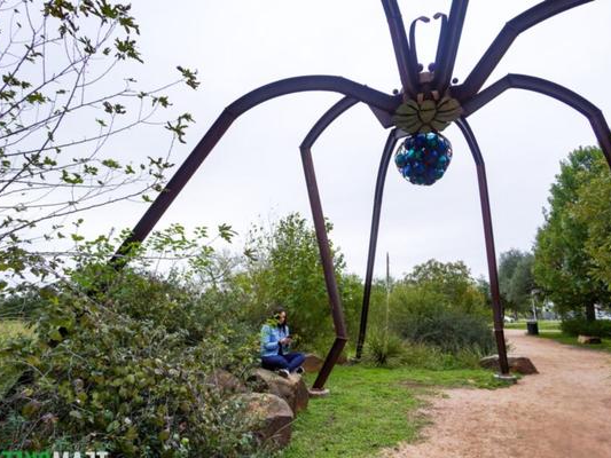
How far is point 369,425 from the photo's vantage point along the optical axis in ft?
12.9

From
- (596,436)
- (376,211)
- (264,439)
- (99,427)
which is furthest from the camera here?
(376,211)

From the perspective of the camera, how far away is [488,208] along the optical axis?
6.20m

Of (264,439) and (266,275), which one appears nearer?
(264,439)

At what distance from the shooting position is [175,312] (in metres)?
4.04

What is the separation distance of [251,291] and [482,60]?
5.46m

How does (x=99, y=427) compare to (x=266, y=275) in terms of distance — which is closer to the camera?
(x=99, y=427)

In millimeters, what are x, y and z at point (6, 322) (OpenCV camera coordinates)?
(-1415, 442, 1868)

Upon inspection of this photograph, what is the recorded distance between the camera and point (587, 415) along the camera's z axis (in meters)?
4.26

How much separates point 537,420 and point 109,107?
4778mm

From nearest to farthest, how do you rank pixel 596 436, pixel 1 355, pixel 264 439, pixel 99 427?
1. pixel 1 355
2. pixel 99 427
3. pixel 264 439
4. pixel 596 436

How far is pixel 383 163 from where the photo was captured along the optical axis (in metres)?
6.69

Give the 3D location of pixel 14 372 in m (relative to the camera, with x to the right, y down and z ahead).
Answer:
(-1.88, 0.93, 2.55)

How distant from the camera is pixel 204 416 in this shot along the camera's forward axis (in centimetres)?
228

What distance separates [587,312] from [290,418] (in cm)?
1653

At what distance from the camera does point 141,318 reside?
369 cm

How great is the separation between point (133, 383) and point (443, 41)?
3514mm

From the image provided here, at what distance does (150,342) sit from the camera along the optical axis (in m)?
2.42

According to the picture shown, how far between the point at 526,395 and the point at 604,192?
6.55 metres

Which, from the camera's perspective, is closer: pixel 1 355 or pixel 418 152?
pixel 1 355

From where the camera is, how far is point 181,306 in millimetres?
3927

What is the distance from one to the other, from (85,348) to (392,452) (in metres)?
2.55

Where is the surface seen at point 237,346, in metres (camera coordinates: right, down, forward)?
(-0.72, 1.26, 4.19)
